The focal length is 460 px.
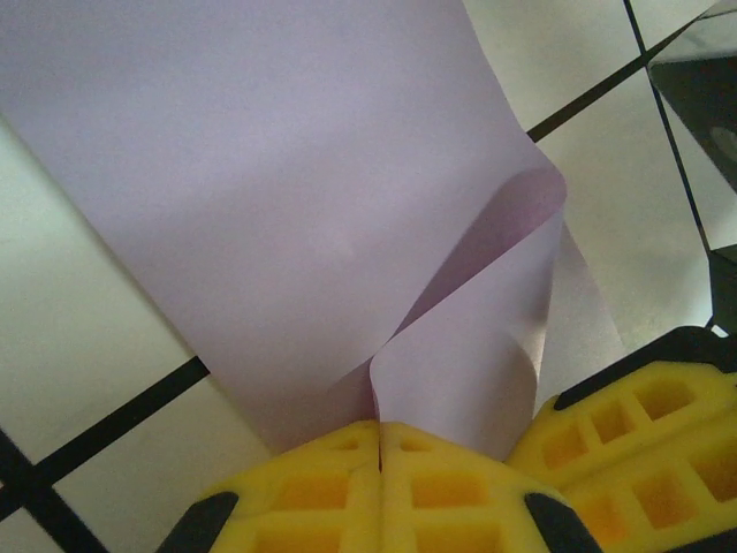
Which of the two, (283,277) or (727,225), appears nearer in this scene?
(283,277)

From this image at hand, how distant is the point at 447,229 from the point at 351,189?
2.6cm

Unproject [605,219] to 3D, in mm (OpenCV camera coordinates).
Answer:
(74, -18, 140)

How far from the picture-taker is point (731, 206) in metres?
0.186

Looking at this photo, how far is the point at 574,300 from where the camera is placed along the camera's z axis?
0.131 metres

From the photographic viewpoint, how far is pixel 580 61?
0.136 m

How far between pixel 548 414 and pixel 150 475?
9.0cm

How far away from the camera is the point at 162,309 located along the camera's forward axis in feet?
0.247

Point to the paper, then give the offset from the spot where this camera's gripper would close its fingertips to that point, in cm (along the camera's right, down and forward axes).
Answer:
[288,173], offset (-1.6, -5.4, -0.6)

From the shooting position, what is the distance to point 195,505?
0.202 ft

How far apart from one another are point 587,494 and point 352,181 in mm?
78

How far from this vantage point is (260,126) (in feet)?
0.278

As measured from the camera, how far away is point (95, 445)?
70mm

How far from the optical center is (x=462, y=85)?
111 mm

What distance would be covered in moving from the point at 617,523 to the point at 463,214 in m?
0.070

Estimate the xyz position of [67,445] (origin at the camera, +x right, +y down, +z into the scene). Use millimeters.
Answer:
(-45, 25, 68)

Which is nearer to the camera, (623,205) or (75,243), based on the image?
(75,243)

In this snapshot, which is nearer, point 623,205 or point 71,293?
point 71,293
